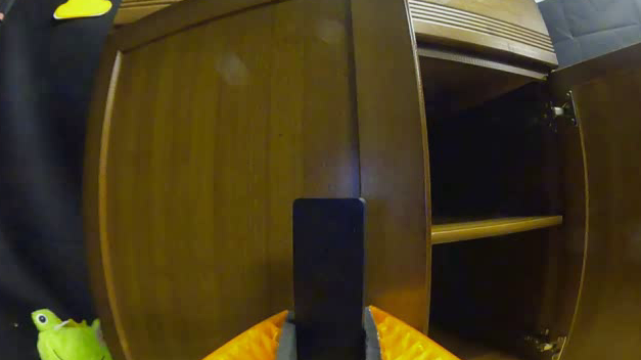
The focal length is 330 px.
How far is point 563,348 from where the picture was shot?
1.030 ft

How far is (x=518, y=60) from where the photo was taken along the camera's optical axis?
0.35 metres

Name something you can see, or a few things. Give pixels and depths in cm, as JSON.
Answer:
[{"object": "single shelf", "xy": [496, 228], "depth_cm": 32.6}, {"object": "shoe cabinet", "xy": [482, 35], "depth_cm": 33.3}]

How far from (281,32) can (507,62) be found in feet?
1.06

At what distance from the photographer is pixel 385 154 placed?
0.545ft

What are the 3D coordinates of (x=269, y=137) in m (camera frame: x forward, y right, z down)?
(0.189, -0.030, -0.028)

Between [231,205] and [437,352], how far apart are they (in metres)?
0.15

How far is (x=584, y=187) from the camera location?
1.042ft

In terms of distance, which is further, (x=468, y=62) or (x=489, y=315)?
(x=489, y=315)

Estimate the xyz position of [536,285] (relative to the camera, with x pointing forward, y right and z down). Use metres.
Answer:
(0.396, 0.325, 0.189)

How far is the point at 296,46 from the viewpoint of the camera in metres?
0.19

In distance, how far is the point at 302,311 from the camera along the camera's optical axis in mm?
130

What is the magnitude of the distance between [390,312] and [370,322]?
0.03 metres

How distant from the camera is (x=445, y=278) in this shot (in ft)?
2.20

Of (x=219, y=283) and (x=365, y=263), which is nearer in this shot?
(x=365, y=263)

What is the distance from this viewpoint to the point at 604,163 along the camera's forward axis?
28.9cm

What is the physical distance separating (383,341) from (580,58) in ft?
4.56

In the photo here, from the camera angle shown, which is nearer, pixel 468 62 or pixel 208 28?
pixel 208 28
